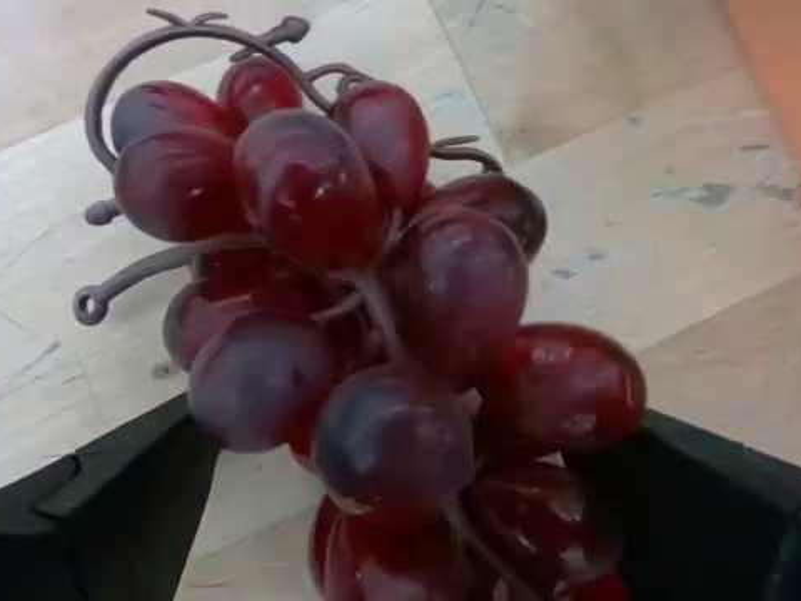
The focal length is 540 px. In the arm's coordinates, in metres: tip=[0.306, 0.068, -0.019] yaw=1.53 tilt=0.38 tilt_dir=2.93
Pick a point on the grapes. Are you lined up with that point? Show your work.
Grapes: pixel (371, 358)
Spot straight below the gripper: (383, 400)
Gap right in the picture ~ -0.007 m
Gap up in the picture ~ 0.011 m
Picture right, in the arm's axes = (cos(yaw), sin(yaw)) = (cos(1.53), sin(1.53)) = (0.041, 0.999)
Picture up, in the arm's axes = (-sin(yaw), cos(yaw)) = (-0.999, 0.041)
Move = gap right * picture right + gap up * picture up = -0.007 * (0.041, 0.999) + 0.011 * (-0.999, 0.041) = (-0.011, -0.007) m
Target = tip + move = (0.306, 0.068) + (-0.011, -0.007) = (0.295, 0.061) m
Distance to move = sqrt((-0.011)**2 + (-0.007)**2) = 0.013 m
Lined up (within 0.02 m)? 0.013 < 0.02, so yes
